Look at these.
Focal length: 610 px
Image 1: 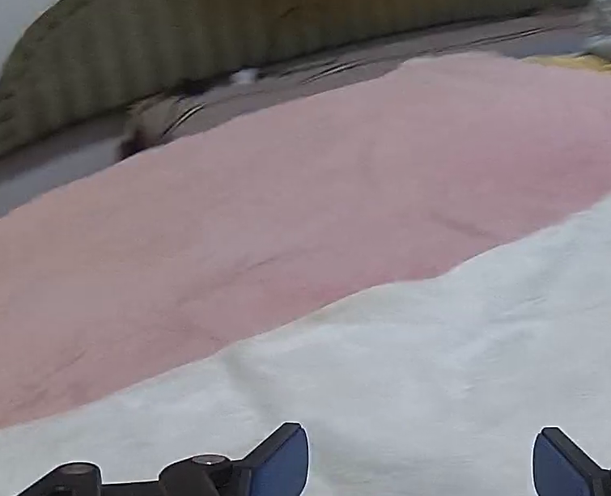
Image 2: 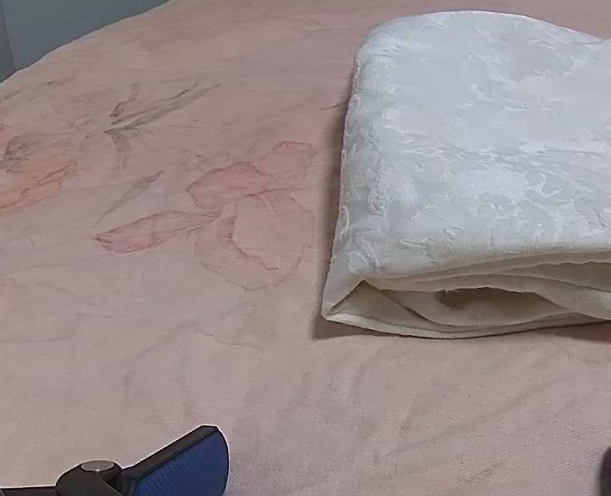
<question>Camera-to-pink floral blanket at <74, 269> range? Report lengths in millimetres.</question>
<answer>211 millimeters</answer>
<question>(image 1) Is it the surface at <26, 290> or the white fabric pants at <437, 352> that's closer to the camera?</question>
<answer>The white fabric pants at <437, 352></answer>
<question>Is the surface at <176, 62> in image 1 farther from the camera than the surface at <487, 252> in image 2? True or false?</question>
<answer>True</answer>
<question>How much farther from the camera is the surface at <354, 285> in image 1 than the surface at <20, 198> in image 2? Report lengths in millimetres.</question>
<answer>43 millimeters</answer>
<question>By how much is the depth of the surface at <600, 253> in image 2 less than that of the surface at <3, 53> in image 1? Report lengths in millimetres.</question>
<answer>1078 millimeters</answer>
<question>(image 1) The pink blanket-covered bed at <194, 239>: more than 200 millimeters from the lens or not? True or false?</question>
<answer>True</answer>
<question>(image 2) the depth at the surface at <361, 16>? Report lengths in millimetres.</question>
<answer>482 millimeters</answer>
